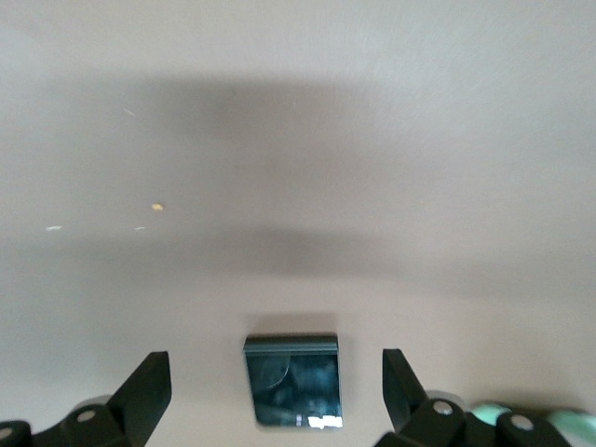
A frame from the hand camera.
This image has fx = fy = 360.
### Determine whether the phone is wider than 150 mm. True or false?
False

